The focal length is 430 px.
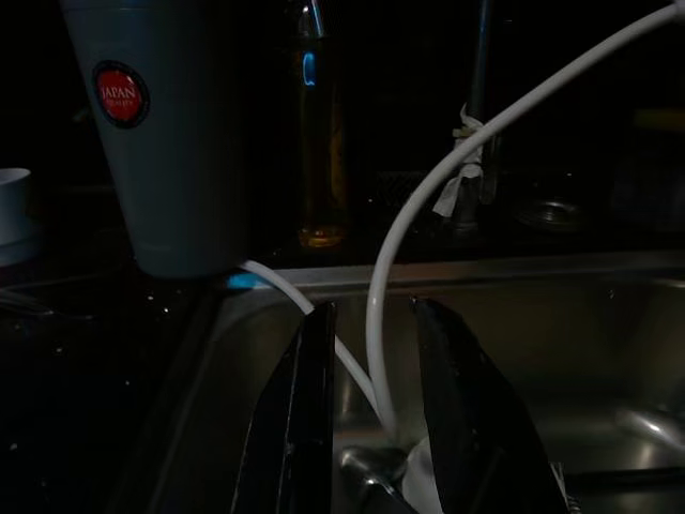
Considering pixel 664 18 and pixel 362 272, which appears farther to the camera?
pixel 362 272

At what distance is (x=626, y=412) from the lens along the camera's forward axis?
0.48 meters

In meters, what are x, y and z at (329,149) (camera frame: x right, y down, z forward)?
(-0.016, -0.095, 0.419)

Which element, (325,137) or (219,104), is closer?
(219,104)

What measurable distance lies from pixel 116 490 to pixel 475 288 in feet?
1.12

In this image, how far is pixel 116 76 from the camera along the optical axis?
1.037 ft

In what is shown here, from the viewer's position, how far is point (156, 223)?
0.37 m

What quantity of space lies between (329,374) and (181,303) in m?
0.32

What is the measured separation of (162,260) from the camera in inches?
15.11

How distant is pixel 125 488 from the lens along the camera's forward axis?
21.1 cm

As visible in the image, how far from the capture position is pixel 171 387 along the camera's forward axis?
11.20 inches

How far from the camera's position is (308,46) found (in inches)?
15.11

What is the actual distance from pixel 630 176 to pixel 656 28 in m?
0.22

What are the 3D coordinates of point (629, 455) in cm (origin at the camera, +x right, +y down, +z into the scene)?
(30.1, 22.1, 45.9)

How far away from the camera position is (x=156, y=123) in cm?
33.0

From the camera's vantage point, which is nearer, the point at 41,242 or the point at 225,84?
the point at 225,84

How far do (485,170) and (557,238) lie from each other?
0.12 meters
